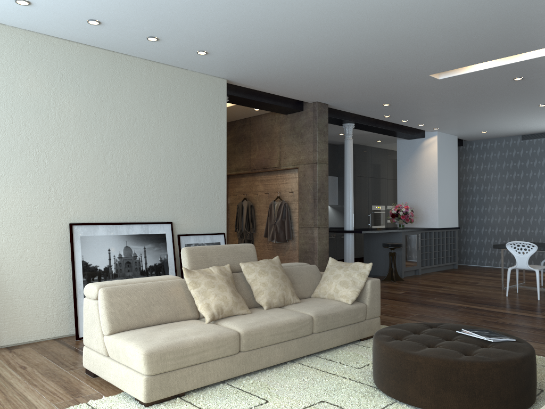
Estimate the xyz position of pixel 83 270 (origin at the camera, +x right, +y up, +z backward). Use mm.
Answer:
(-1910, -664, -4765)

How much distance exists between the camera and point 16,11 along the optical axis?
4.13m

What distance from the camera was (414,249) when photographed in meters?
9.44

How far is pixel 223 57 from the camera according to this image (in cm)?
534

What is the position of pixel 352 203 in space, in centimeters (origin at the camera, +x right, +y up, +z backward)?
(146, 2, -865)

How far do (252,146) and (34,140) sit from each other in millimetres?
4420

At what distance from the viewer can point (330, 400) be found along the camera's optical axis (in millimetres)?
3052

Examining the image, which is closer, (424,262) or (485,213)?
(424,262)

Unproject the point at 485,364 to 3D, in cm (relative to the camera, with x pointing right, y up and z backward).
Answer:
(125, -94, -278)

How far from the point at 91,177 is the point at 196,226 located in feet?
4.65

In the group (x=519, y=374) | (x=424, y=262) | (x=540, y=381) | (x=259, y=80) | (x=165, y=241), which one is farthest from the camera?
(x=424, y=262)

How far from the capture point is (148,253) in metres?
5.29

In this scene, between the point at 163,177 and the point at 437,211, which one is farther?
the point at 437,211

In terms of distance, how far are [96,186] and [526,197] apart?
927 centimetres

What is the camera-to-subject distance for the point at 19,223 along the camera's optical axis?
176 inches

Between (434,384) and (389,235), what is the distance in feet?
21.8

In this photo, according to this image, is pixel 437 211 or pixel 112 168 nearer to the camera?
pixel 112 168

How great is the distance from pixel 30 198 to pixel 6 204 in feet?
0.71

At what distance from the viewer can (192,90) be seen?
19.1 ft

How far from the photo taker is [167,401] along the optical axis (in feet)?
9.95

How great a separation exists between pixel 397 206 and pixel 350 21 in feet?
19.5

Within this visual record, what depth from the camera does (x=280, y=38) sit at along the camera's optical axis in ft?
15.6

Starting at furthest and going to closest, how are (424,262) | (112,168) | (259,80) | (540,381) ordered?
(424,262), (259,80), (112,168), (540,381)
